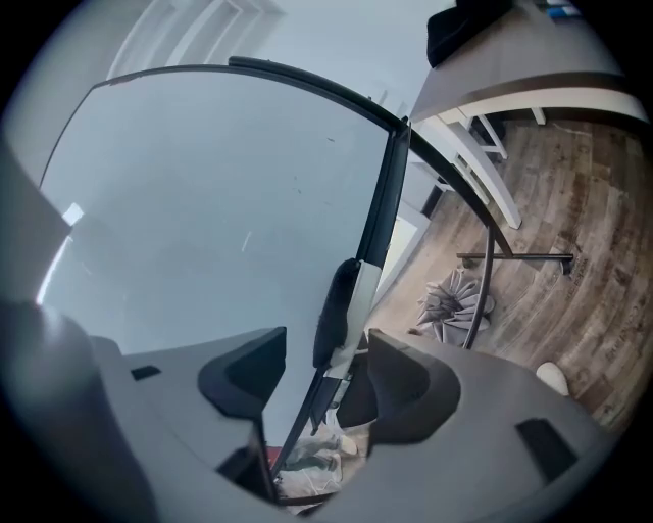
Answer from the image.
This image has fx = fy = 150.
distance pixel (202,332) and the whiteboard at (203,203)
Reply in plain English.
The estimated distance from the whiteboard at (203,203) to pixel (202,332) is 15.9 centimetres.

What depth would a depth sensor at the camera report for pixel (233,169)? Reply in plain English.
The camera's distance to pixel (233,169) comes out to 15.6 centimetres.

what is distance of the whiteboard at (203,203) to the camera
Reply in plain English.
The image puts the whiteboard at (203,203) at a depth of 14.9 centimetres.

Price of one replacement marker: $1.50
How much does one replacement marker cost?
One replacement marker costs $1.50.

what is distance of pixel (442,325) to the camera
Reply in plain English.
The range from the camera to pixel (442,325) is 58.6 centimetres.

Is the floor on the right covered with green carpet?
No, it isn't.

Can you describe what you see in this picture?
A gripper with dark fingertips is in front of a large white board with a dark frame, with a desk and a wood-look floor to the right.

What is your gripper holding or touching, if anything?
A black and white object by the board's edge

